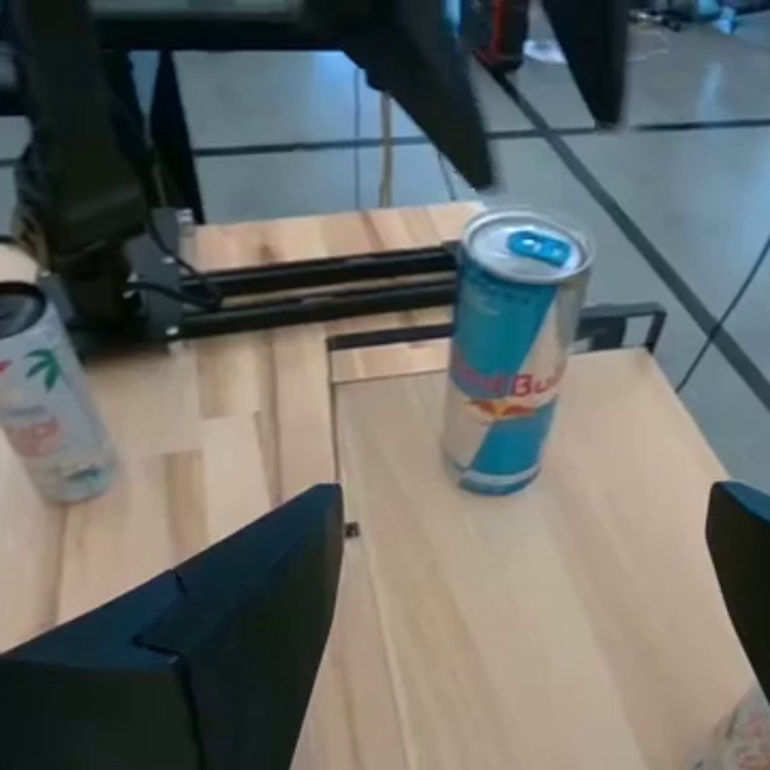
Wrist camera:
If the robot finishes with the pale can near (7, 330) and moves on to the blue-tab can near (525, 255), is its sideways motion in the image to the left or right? right
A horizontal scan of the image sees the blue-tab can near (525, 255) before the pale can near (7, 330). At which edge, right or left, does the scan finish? left
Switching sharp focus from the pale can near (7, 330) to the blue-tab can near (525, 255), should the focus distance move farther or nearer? nearer
